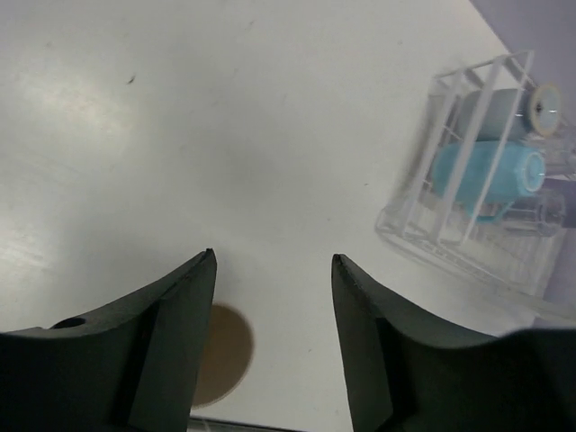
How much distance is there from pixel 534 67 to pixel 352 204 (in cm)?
46.5

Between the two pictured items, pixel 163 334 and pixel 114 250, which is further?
pixel 114 250

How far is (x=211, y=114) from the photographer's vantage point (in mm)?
379

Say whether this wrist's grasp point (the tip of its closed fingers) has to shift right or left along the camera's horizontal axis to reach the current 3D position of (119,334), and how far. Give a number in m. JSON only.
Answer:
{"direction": "left", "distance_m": 0.026}

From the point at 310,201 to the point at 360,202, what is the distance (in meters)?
0.08

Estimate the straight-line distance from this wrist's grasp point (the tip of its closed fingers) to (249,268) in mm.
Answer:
277

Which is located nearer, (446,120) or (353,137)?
(353,137)

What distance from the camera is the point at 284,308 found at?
45.0 cm

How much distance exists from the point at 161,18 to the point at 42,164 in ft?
0.59

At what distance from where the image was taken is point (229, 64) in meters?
0.38

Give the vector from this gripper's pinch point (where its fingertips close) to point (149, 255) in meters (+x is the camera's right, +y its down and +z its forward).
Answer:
(-0.136, 0.020, 0.215)

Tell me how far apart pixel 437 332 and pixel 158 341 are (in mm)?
64

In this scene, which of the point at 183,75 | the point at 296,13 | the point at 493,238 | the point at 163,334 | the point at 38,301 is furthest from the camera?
the point at 493,238

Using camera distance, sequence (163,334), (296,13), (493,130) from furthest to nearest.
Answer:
(493,130) → (296,13) → (163,334)

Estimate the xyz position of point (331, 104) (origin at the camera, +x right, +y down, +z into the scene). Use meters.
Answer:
(0.057, -0.145, 0.449)

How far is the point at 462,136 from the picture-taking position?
49.9 cm

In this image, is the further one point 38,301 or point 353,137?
point 353,137

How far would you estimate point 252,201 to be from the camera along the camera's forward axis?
0.41m

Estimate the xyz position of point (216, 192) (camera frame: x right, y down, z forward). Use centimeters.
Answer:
(-7.8, -2.9, 39.0)

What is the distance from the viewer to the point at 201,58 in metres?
0.37

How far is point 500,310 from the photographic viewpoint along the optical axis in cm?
68.6

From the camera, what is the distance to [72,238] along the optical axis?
32.9 centimetres

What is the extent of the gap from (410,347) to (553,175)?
0.60 m

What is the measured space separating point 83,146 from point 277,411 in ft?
1.29

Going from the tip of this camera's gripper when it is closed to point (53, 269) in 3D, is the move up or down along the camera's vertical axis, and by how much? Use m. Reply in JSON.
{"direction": "down", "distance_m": 0.030}

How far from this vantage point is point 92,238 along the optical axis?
1.106 feet

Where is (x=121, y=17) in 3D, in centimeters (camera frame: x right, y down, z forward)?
(-15.5, -19.0, 32.9)
